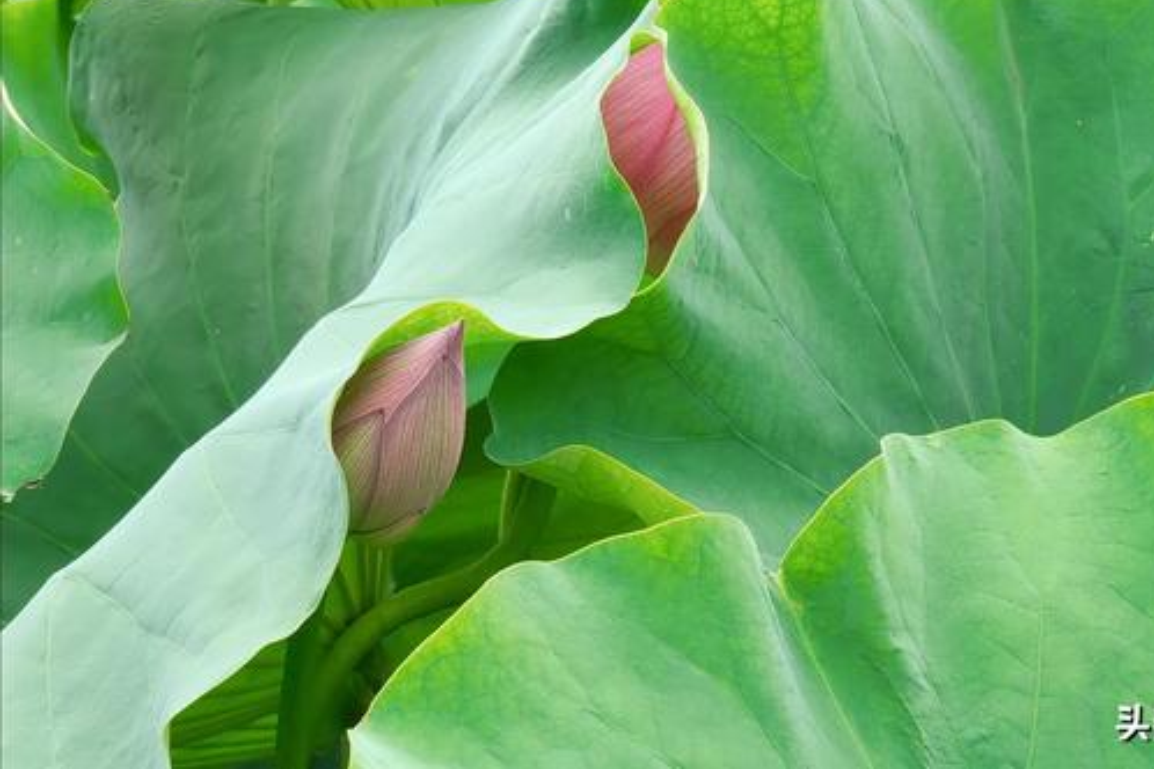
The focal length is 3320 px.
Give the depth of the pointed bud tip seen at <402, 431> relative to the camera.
Its depth is about 1.37 meters.
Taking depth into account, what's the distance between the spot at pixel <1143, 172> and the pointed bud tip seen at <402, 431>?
It comes to 0.36 meters.
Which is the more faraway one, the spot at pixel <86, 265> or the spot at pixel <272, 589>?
My answer is the spot at pixel <86, 265>.
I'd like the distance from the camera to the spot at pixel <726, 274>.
Depth: 1.43 meters.
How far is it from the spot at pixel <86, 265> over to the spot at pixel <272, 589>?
Estimated: 0.36 meters.
